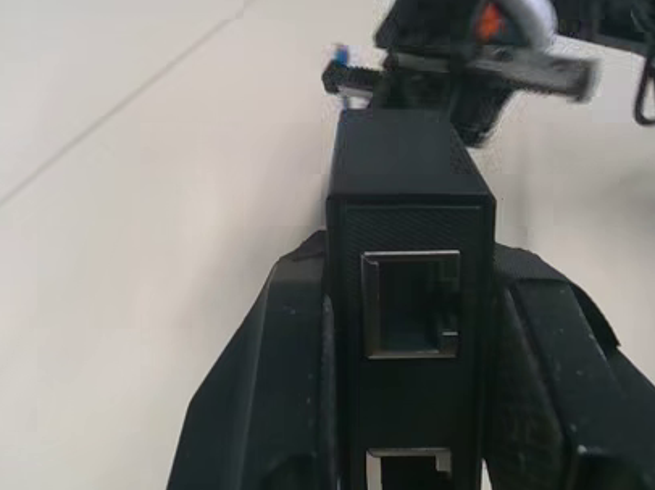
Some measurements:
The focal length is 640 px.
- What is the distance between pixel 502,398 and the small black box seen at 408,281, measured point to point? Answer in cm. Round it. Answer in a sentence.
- From pixel 502,398 to the small black box seen at 408,281 it is 2 cm.
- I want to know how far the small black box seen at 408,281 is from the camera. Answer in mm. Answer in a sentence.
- From where the picture was taken, the small black box seen at 408,281 is about 75 mm away.
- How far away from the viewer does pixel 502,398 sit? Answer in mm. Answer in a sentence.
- The camera is separated from pixel 502,398 by 75 mm.
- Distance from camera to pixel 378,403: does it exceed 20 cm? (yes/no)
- No
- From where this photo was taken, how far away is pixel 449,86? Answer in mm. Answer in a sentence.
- The distance from the camera to pixel 449,86 is 225 mm.
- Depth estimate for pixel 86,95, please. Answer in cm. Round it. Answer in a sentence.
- Pixel 86,95 appears at a camera distance of 42 cm.
